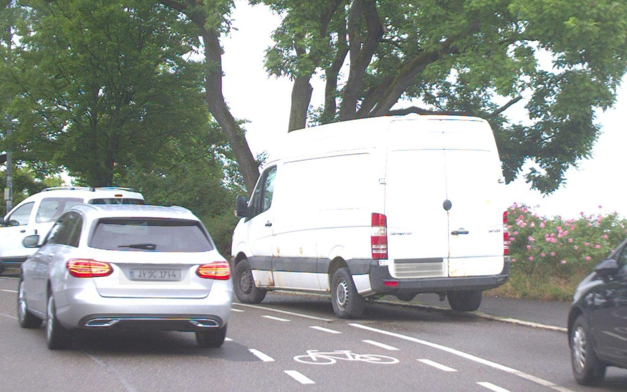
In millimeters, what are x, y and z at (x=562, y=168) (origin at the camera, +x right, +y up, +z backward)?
(5284, 578, -32630)

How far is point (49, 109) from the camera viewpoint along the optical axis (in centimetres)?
4112

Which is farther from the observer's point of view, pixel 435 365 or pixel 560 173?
pixel 560 173

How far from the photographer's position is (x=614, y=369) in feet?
41.2

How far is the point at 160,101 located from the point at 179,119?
0.64m

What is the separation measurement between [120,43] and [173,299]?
22854 mm

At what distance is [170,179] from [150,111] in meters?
2.36

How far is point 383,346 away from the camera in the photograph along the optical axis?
1606cm

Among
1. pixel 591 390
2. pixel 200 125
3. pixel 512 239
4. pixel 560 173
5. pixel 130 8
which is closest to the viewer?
pixel 591 390

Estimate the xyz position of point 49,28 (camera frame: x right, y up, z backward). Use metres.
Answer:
(-6.33, 3.98, -37.08)

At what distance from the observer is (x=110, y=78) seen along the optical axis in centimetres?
3677

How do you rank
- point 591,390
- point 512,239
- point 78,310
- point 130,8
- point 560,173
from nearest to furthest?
point 591,390, point 78,310, point 512,239, point 560,173, point 130,8

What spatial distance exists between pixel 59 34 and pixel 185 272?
23312 mm

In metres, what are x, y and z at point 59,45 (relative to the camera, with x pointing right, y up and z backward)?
(-7.29, 4.29, -44.46)

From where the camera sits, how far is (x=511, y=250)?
1978cm

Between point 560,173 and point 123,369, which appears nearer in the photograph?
point 123,369

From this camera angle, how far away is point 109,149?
125ft

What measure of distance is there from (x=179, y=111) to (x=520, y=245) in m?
19.5

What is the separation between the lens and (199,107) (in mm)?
39554

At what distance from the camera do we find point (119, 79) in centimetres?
3711

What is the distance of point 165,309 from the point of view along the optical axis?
14337 millimetres

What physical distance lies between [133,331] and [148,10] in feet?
72.0

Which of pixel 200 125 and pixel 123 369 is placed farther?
pixel 200 125
